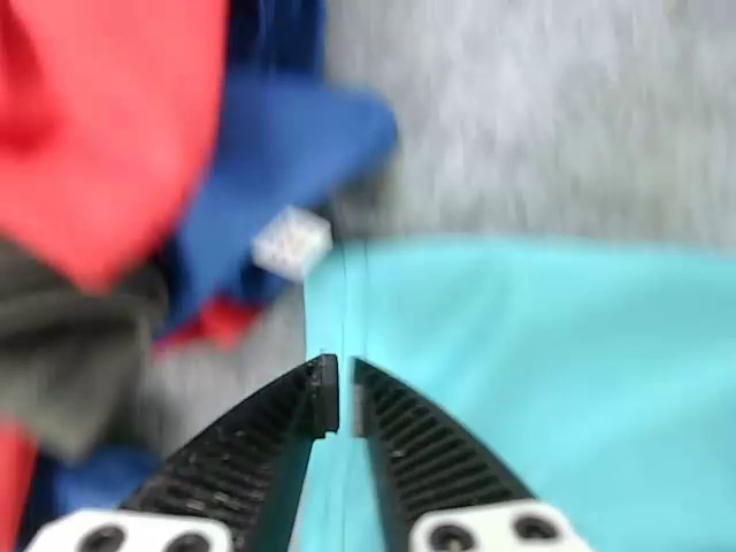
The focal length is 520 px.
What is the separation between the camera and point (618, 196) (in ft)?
0.51

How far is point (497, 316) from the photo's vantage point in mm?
155

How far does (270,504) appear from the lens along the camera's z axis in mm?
85

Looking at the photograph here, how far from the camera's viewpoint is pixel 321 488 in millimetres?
183

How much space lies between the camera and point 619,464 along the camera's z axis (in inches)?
6.42

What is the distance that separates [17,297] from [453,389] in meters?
0.12

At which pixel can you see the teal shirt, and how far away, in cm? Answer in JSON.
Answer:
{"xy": [552, 381], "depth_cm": 15.9}

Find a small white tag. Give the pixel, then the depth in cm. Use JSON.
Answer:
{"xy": [290, 242], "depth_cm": 12.1}

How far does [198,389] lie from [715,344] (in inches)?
6.40

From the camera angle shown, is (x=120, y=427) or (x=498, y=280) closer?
(x=498, y=280)

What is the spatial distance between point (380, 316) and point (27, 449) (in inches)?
3.68

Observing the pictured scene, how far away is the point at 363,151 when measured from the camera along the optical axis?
119 millimetres

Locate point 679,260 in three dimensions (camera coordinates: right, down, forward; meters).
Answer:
(0.096, -0.003, 0.157)

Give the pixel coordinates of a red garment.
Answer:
[105, 115]

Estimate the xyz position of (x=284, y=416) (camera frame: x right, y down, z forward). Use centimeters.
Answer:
(-1.4, 2.8, 10.2)

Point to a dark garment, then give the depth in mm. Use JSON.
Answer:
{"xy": [58, 346], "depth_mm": 98}

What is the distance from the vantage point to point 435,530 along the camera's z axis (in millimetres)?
72

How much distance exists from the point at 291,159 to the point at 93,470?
0.396ft

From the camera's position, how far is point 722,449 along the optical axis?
6.46 inches

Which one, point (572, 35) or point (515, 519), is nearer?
point (515, 519)

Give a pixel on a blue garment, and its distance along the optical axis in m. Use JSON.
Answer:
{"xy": [277, 161], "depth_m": 0.114}

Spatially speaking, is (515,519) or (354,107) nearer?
(515,519)
